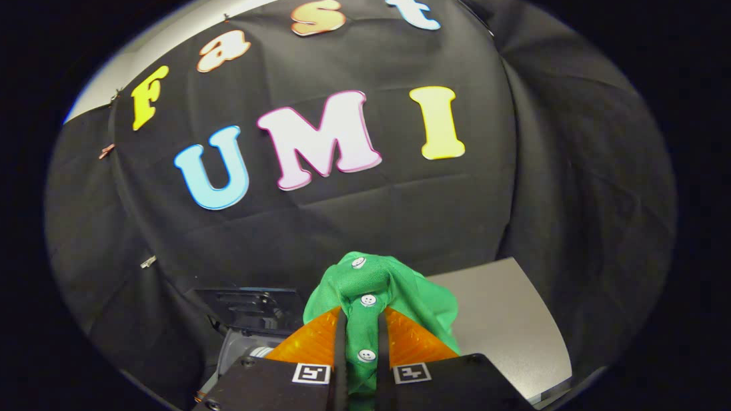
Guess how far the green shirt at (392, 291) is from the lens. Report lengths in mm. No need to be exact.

roughly 135 millimeters

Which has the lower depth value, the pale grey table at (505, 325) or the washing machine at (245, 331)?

the pale grey table

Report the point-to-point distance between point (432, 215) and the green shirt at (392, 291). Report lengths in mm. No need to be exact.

roughly 709 millimeters

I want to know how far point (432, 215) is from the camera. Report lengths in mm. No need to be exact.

roughly 803 millimeters

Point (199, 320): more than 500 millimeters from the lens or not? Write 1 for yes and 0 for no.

1

